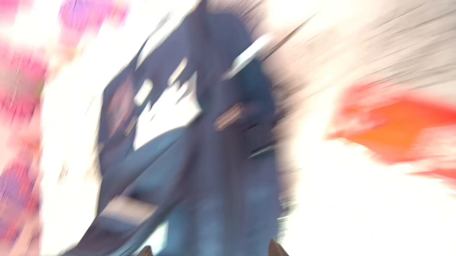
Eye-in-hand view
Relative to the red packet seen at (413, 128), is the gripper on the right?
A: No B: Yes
A
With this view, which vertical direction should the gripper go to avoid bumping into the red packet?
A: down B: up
A
